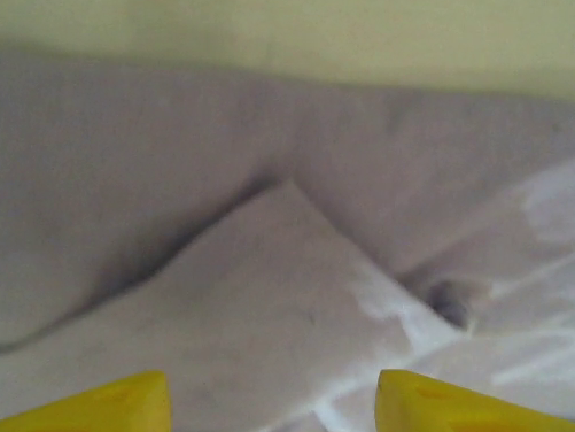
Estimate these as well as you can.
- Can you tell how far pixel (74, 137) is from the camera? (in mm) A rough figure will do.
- 135 millimeters.
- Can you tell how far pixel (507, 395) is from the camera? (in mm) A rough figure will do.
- 227 millimeters.
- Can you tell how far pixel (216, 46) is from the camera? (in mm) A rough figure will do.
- 134 millimeters.
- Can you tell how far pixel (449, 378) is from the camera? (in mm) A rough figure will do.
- 212 millimeters.
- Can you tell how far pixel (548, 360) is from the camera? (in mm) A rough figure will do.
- 222 millimeters.
